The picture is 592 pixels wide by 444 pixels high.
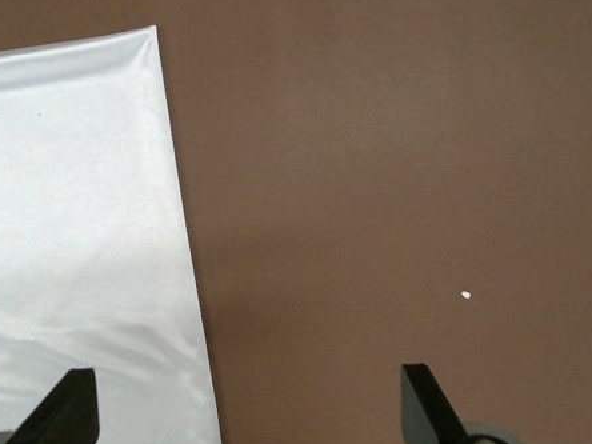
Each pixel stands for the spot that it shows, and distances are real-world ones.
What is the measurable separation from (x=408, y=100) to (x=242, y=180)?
0.209 m

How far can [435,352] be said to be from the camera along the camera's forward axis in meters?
0.603

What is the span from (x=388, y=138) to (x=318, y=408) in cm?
32.0

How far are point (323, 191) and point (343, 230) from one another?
0.049 meters

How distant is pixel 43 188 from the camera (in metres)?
0.583

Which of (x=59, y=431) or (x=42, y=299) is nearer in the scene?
(x=59, y=431)

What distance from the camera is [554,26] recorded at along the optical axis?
56.8 cm

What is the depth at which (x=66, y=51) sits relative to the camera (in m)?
0.567

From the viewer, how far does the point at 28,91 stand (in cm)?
57.2

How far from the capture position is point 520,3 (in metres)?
0.566

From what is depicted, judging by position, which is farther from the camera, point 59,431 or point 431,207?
point 431,207

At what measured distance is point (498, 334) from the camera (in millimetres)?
601

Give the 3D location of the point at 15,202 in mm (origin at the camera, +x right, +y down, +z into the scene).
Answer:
(-323, -23, 584)

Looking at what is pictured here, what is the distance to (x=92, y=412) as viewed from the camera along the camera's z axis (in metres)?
0.149

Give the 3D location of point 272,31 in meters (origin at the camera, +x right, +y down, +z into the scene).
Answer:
(-0.026, -0.216, 0.569)

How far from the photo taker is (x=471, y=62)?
572 mm

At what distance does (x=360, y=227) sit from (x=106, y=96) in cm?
32.5

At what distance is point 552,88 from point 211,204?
40.7 centimetres

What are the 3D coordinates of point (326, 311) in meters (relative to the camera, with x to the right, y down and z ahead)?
(0.034, 0.101, 0.598)

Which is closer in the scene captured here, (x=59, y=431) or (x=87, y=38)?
(x=59, y=431)

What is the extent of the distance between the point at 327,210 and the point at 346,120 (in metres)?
0.103
